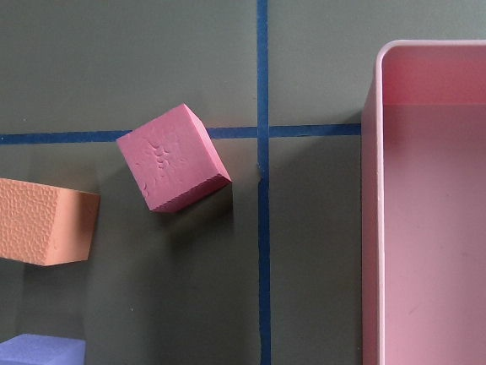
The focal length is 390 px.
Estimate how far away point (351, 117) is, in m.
0.348
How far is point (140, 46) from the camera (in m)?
0.363
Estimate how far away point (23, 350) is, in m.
0.318
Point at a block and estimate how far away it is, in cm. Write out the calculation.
Pixel: (177, 168)
Opposite edges: (153, 120), (194, 202)
Apparent size = √((194 - 153)² + (202 - 120)²) = 92 px
Physical size ≈ 7.6 cm
Depth = focal length · physical size / apparent size = 390 · 7.6 / 92 = 32.2 cm
